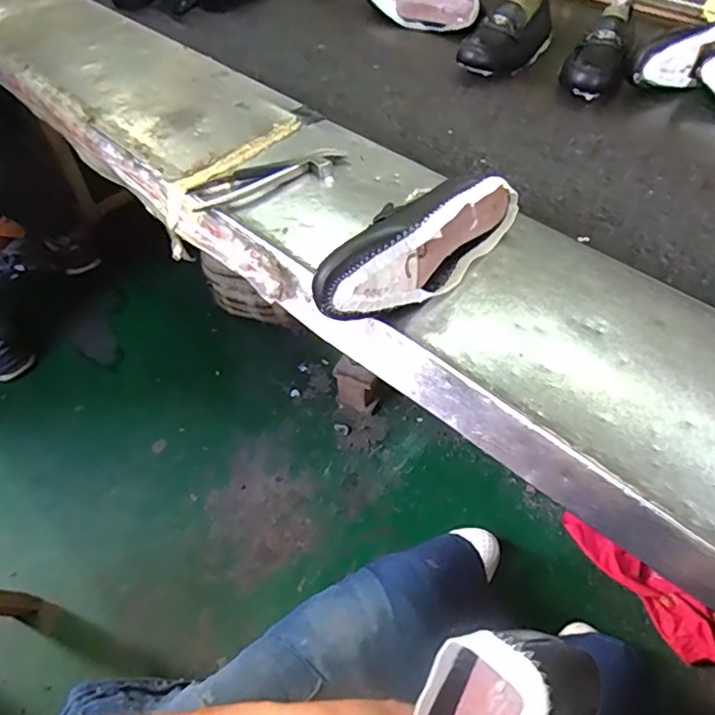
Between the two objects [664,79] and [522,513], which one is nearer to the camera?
[664,79]

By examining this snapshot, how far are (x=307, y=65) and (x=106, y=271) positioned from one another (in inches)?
34.63

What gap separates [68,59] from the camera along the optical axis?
92.9cm

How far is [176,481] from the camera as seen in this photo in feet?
3.939

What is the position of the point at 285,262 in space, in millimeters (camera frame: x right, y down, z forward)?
(-77, -101, 598)

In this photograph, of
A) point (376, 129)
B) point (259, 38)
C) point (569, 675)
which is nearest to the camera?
point (569, 675)

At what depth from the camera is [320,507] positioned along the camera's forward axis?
1156 millimetres

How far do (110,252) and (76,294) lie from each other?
0.557 feet

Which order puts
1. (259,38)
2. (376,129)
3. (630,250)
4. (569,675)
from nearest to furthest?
(569,675) → (630,250) → (376,129) → (259,38)

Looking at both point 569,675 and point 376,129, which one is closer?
point 569,675

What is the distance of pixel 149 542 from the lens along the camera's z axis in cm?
111.0

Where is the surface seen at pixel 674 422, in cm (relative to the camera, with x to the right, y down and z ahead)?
(25.4, 5.3, 45.4)

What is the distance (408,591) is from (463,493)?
0.600 metres

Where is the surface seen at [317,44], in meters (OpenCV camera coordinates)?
(-0.071, -0.555, 1.004)

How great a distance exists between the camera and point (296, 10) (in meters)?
1.136

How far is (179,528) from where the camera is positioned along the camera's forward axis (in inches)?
44.42

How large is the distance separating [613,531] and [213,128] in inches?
26.55

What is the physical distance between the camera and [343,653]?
511 mm

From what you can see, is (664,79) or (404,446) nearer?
(664,79)

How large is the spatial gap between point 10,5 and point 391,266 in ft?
3.777

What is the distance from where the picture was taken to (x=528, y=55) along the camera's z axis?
923 millimetres

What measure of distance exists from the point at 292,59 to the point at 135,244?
0.820 metres

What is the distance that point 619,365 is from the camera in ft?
1.597
